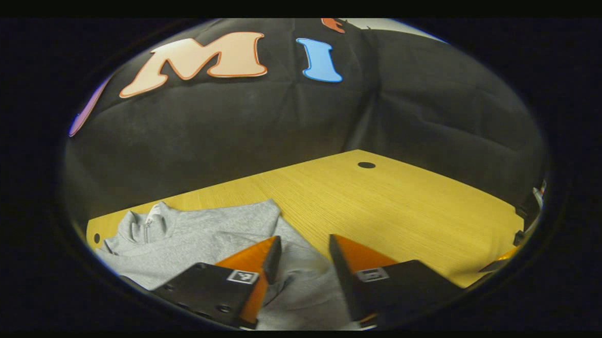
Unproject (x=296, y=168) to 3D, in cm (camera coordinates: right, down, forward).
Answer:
(-1.2, -0.1, 49.1)

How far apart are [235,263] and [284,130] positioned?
1.421 ft

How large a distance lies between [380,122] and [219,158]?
2.275 ft

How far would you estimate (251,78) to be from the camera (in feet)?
1.20

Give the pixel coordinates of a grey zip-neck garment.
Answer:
(206, 241)

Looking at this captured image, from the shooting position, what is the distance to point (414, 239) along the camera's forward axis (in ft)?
0.65

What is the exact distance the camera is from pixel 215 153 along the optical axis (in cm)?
38.6

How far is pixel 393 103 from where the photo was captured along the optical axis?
2.129ft

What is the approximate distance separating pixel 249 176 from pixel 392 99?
0.75 m

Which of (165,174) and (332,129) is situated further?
(332,129)

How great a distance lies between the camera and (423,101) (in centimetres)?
52.4

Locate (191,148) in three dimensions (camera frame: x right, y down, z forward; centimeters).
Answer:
(-28.1, -6.3, 34.8)

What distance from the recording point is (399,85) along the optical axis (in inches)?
22.85

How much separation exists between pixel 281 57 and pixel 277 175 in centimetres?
41.0

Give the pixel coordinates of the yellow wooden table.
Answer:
(385, 206)

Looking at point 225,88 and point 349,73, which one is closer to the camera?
point 225,88

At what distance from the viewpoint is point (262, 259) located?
0.09 metres

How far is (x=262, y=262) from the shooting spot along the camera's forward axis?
0.08 metres
